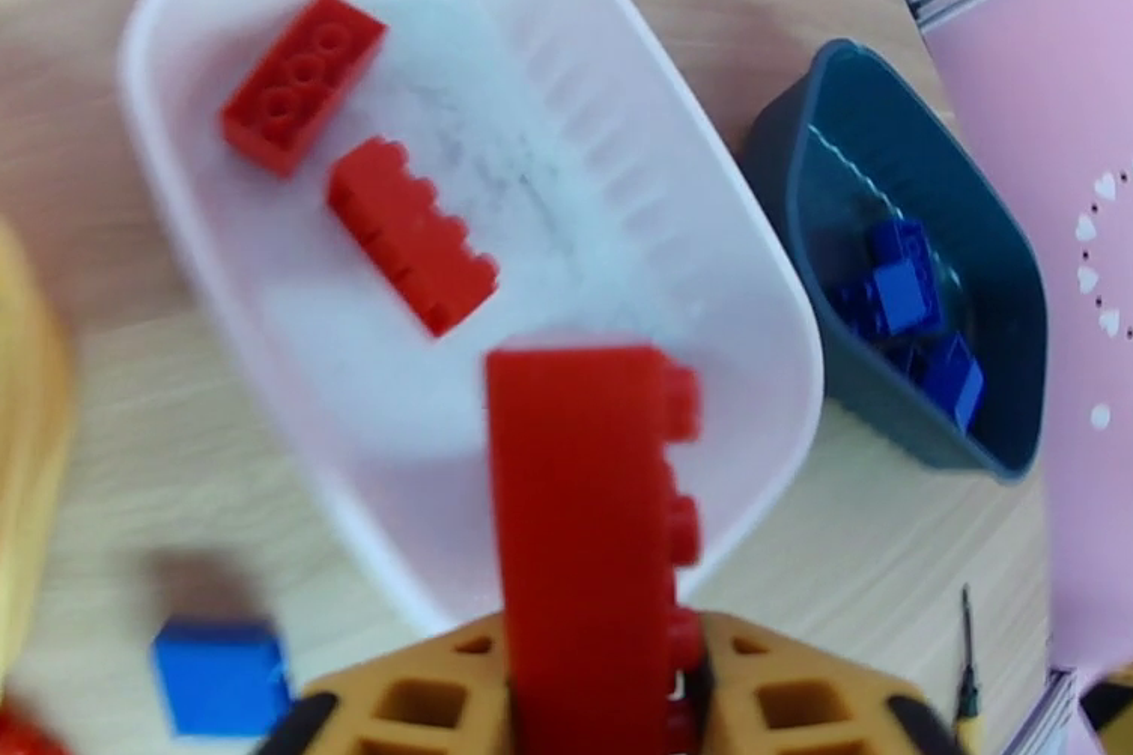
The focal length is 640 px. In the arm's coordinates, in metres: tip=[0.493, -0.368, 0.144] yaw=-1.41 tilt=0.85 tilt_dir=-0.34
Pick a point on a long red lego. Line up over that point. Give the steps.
Long red lego: at (385, 206)
Going straight down, the gripper lands at: (429, 548)
Offset right in the image: about -0.028 m
Offset up in the image: about 0.104 m
Image right, in the arm's axes = (cos(yaw), sin(yaw)) = (cos(-1.41), sin(-1.41)) = (0.160, -0.987)
Image up, in the arm's axes = (-sin(yaw), cos(yaw)) = (0.987, 0.160)
Move = offset right * image right + offset up * image up = -0.028 * (0.160, -0.987) + 0.104 * (0.987, 0.160) = (0.098, 0.044) m
Goal = tip + move = (0.493, -0.368) + (0.098, 0.044) = (0.591, -0.324) m
Length of the move = sqrt(0.098^2 + 0.044^2) = 0.107 m
Already lined up (within 0.02 m)? 0.107 >= 0.02, so no
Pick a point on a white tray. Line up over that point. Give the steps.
White tray: at (533, 95)
Going straight down, the gripper lands at: (429, 548)
Offset right in the image: about 0.028 m
Offset up in the image: about 0.175 m
Image right, in the arm's axes = (cos(yaw), sin(yaw)) = (cos(-1.41), sin(-1.41)) = (0.160, -0.987)
Image up, in the arm's axes = (-sin(yaw), cos(yaw)) = (0.987, 0.160)
Move = offset right * image right + offset up * image up = 0.028 * (0.160, -0.987) + 0.175 * (0.987, 0.160) = (0.177, 0.000) m
Goal = tip + move = (0.493, -0.368) + (0.177, 0.000) = (0.670, -0.368) m
Length of the move = sqrt(0.177^2 + 0.000^2) = 0.177 m
Already lined up (within 0.02 m)? 0.177 >= 0.02, so no
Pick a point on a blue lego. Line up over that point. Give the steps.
Blue lego: at (223, 679)
Going straight down, the gripper lands at: (429, 548)
Offset right in the image: about -0.072 m
Offset up in the image: about -0.042 m
Image right, in the arm's axes = (cos(yaw), sin(yaw)) = (cos(-1.41), sin(-1.41)) = (0.160, -0.987)
Image up, in the arm's axes = (-sin(yaw), cos(yaw)) = (0.987, 0.160)
Move = offset right * image right + offset up * image up = -0.072 * (0.160, -0.987) + (-0.042) * (0.987, 0.160) = (-0.053, 0.064) m
Goal = tip + move = (0.493, -0.368) + (-0.053, 0.064) = (0.440, -0.304) m
Length of the move = sqrt((-0.053)^2 + 0.064^2) = 0.083 m
Already lined up (within 0.02 m)? 0.083 >= 0.02, so no
